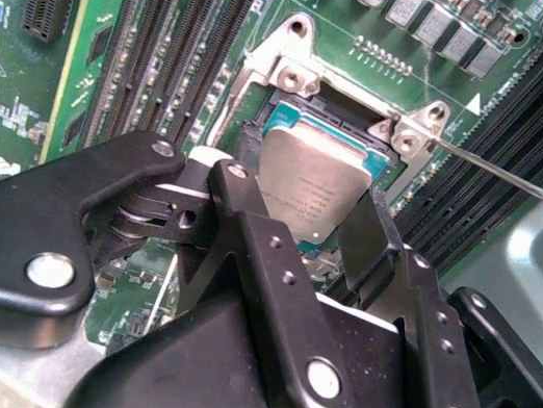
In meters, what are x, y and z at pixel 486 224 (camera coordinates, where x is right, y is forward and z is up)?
(0.088, 0.167, -0.008)

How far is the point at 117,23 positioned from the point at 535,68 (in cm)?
13.2

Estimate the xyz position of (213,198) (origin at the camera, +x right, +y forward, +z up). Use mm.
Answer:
(-14, 104, 1)

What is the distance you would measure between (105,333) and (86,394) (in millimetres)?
182

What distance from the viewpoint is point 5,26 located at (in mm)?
126

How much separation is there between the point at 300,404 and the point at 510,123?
5.00 inches

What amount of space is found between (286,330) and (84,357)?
1.21 inches

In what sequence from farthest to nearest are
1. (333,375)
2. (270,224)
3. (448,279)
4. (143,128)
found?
(448,279) > (143,128) > (270,224) > (333,375)

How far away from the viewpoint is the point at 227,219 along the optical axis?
3.67 inches

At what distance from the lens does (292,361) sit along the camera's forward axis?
0.199 feet

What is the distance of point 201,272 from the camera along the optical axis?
3.88 inches

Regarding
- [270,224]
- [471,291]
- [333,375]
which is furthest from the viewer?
[471,291]

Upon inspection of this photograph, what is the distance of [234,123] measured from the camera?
14.4cm

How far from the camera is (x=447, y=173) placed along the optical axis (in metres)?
0.15

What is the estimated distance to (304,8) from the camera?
0.12 metres

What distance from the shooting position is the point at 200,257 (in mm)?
110

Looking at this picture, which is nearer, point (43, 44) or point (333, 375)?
point (333, 375)

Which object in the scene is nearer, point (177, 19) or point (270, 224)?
point (270, 224)

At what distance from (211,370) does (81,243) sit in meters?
0.03

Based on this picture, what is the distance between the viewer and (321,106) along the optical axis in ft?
0.45

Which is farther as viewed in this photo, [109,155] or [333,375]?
[109,155]

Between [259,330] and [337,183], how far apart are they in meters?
0.09

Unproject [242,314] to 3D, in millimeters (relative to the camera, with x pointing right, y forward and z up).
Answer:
(-5, 73, -20)
